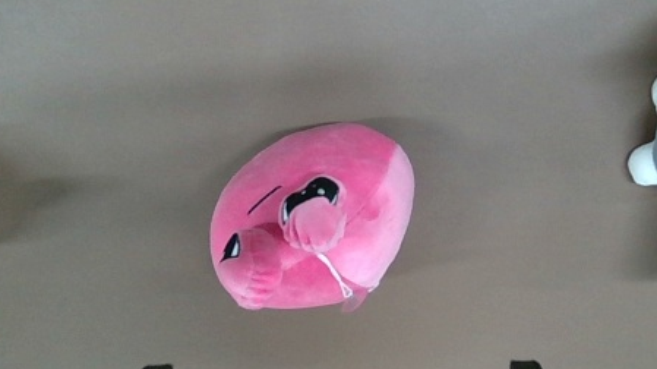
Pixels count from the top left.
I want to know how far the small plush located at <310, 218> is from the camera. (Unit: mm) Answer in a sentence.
From the viewpoint of this photo, the small plush located at <310, 218> is 369 mm away.
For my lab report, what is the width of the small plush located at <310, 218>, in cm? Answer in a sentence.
The small plush located at <310, 218> has a width of 15.9 cm.
